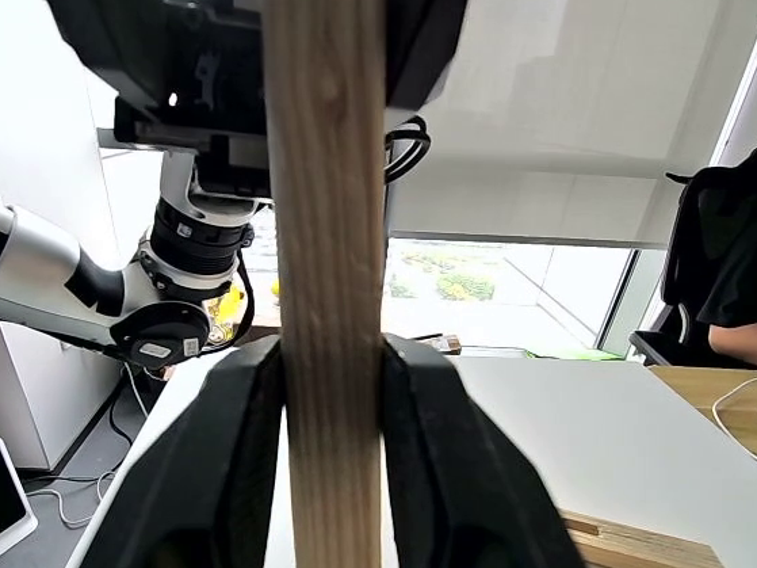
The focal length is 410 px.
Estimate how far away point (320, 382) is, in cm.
9.1
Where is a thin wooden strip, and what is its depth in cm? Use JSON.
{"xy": [321, 12], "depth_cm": 7.3}
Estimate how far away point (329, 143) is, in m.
0.079
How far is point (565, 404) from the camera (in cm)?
54.6
